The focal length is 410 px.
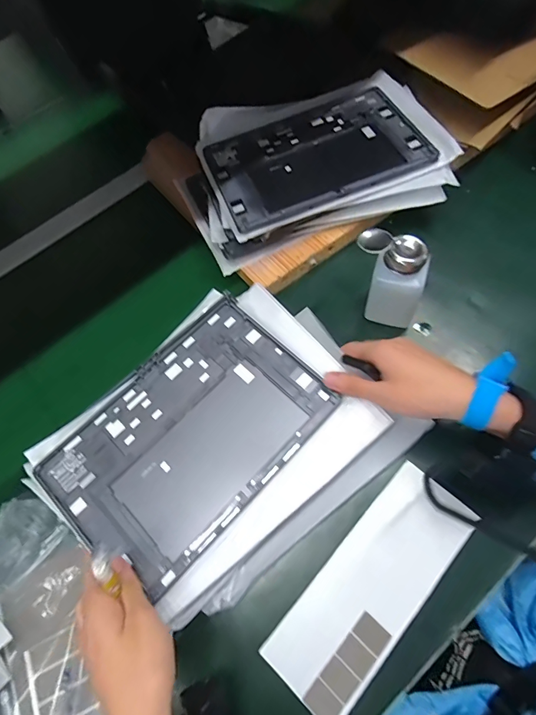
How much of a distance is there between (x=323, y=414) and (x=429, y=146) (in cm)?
35.2

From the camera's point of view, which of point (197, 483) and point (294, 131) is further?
point (294, 131)

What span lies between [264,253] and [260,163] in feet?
0.398

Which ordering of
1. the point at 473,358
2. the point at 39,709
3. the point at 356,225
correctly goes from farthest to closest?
the point at 356,225
the point at 473,358
the point at 39,709

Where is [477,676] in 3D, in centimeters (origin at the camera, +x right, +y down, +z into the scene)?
(21.9, 33.3, 42.3)

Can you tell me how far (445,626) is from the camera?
347 mm

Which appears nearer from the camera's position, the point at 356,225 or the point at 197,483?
the point at 197,483

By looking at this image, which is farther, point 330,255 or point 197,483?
point 330,255

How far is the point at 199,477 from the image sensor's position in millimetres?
378

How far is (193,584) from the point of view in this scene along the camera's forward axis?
34.4cm

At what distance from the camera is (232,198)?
49.7 cm

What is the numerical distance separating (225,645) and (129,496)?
160mm

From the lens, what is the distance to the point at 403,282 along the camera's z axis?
1.333ft

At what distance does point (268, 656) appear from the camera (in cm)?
35.2

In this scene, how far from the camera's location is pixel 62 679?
0.350 meters

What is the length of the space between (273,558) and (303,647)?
8.0cm

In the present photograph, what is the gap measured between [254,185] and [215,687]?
50.8cm

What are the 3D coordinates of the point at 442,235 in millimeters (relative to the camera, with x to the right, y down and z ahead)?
(228, -159, 528)

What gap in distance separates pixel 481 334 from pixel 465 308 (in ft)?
0.120

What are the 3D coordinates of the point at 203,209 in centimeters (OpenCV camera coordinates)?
(-8.8, -20.3, 55.5)

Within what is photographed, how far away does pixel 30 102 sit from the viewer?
1.200 metres

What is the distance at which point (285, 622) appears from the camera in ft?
1.229

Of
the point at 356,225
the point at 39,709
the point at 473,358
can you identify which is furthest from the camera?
the point at 356,225
